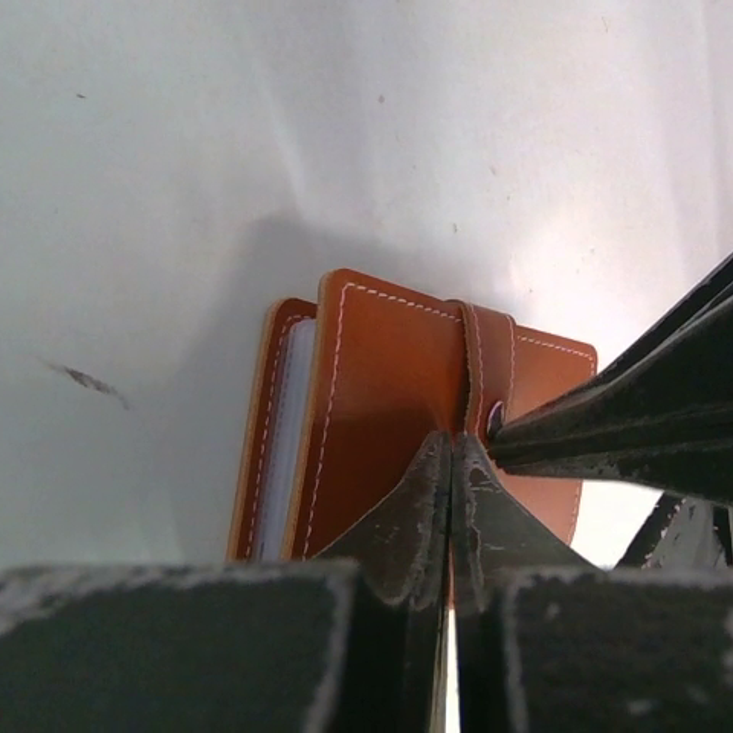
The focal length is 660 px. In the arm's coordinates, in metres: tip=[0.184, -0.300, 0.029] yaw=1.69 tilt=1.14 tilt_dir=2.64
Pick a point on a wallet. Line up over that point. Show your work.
Wallet: pixel (390, 365)
Where the gripper would land: (451, 447)
Gap right in the image ~ -0.018 m
Gap up in the image ~ 0.019 m
Image right, in the arm's axes = (cos(yaw), sin(yaw)) = (cos(1.69), sin(1.69)) = (-0.119, 0.993)
Image up, in the arm's axes = (-sin(yaw), cos(yaw)) = (-0.993, -0.119)
Move = gap right * image right + gap up * image up = -0.018 * (-0.119, 0.993) + 0.019 * (-0.993, -0.119) = (-0.017, -0.020) m
Target = tip + move = (0.184, -0.300) + (-0.017, -0.020) = (0.167, -0.320) m
Distance to move = sqrt((-0.017)**2 + (-0.020)**2) = 0.026 m
Lined up before moving (within 0.02 m)? 0.026 >= 0.02, so no
